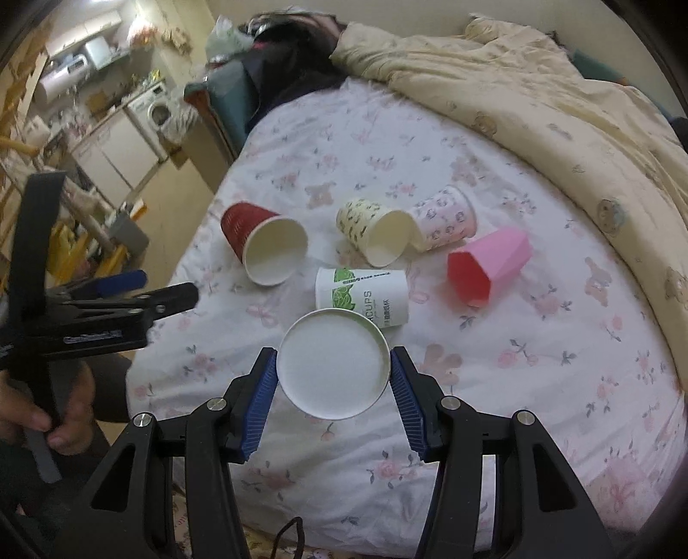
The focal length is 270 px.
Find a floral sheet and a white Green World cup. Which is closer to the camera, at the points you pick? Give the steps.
Floral sheet: at (333, 472), depth: about 18.9 cm
White Green World cup: at (376, 293), depth: about 22.9 cm
Depths: 18.9 < 22.9
Answer: floral sheet
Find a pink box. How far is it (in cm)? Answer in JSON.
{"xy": [483, 266], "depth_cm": 21.5}
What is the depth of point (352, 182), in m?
0.398
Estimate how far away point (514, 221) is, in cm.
28.8
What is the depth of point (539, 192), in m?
0.294
